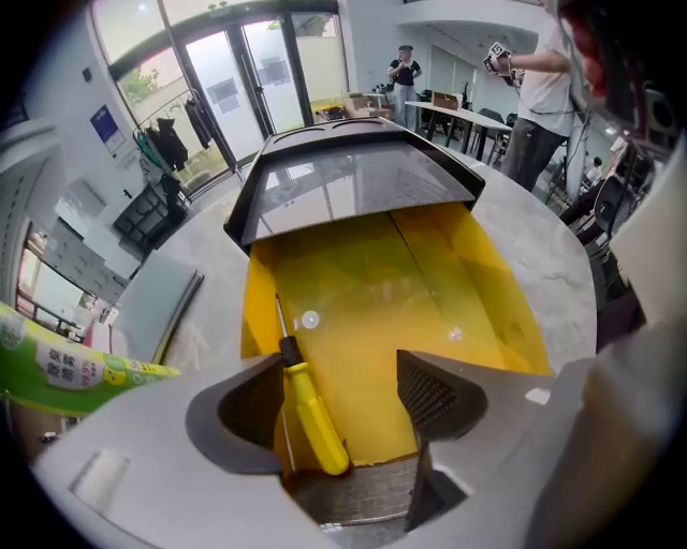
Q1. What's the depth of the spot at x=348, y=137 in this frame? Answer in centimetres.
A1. 16.9 centimeters

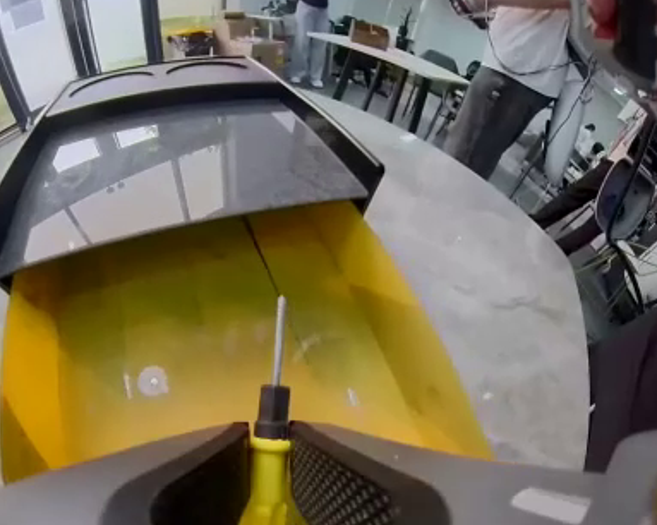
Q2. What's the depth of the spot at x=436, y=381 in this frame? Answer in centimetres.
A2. 13.1 centimeters

